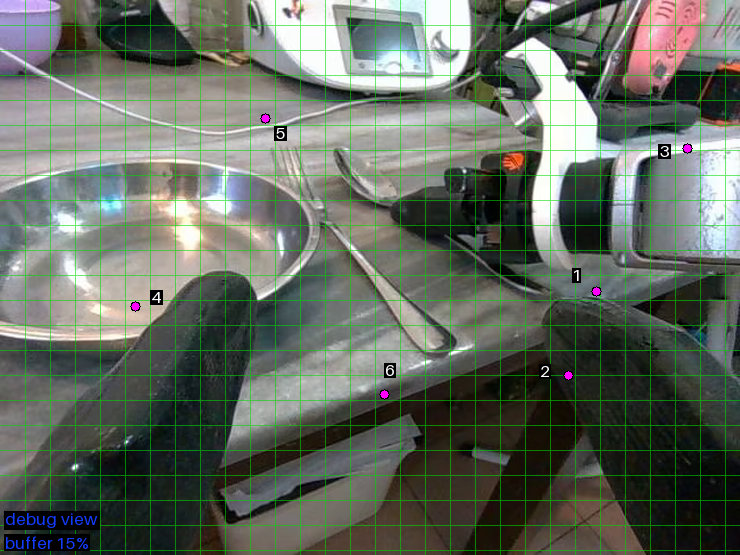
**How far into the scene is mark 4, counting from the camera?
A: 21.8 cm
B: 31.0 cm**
A

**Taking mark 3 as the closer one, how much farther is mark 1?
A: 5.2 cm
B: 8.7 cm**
B

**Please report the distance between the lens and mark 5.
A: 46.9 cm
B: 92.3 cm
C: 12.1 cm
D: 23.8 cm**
A

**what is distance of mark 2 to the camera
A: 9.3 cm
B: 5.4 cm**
A

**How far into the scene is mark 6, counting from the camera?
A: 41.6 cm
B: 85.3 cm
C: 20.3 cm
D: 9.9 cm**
C

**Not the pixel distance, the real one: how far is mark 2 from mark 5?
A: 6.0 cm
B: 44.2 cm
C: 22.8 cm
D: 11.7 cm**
B

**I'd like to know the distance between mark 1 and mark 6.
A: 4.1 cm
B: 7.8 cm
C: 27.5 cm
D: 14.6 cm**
D

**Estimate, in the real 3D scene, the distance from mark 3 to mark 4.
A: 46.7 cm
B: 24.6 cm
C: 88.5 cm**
B

